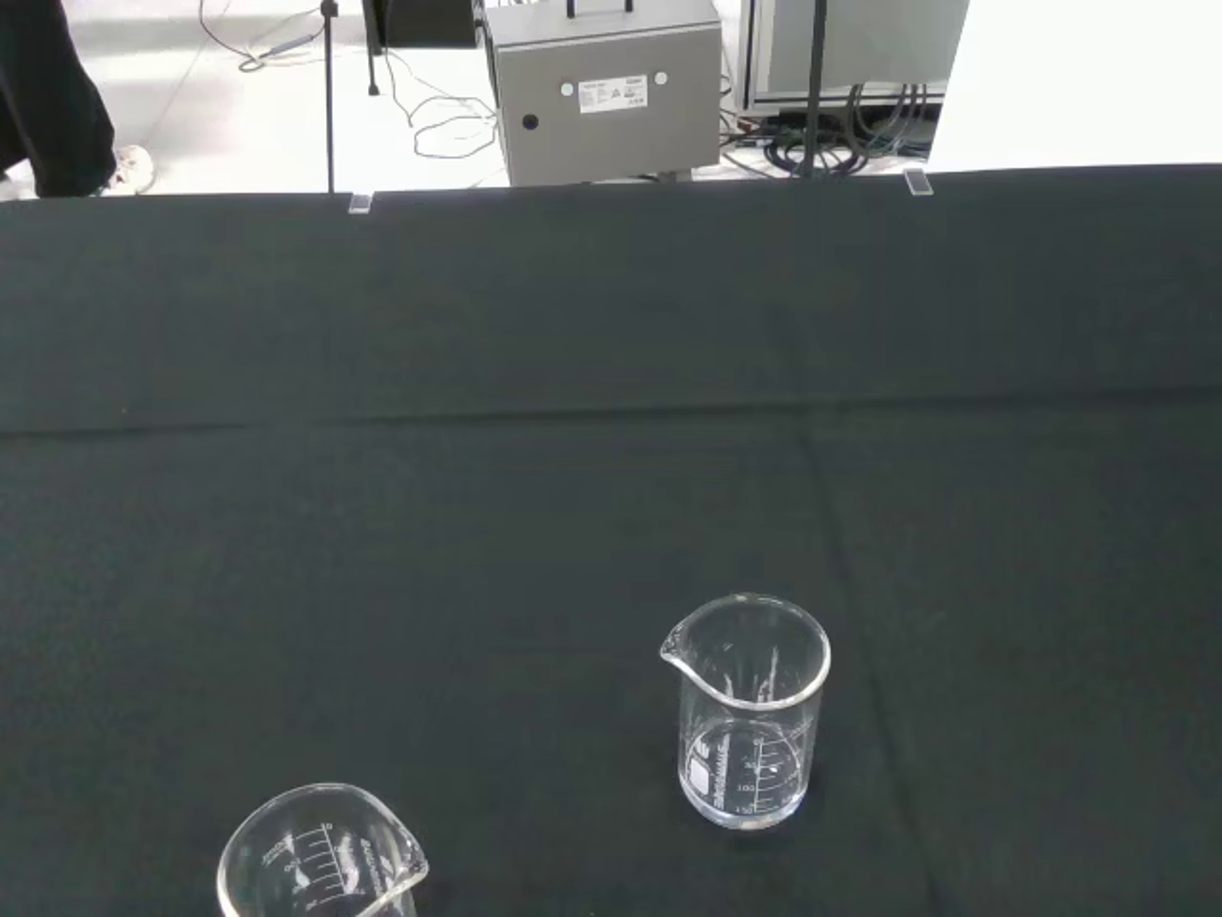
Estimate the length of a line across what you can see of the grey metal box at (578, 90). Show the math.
True span: about 39.2 cm
Edge pixels: (497, 97), (718, 80)
Span in the image = sqrt((718 - 497)^2 + (97 - 80)^2) = 222 px
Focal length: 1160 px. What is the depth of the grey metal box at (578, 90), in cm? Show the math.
Depth = focal length * true span / span in the image = 1160 * 39.2 / 222 = 204.8 cm
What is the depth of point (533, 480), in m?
0.754
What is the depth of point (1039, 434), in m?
0.786
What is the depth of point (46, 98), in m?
2.120
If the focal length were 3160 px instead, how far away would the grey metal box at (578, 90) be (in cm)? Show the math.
Depth = focal length * true span / span in the image = 3160 * 39.2 / 222 = 558.0 cm
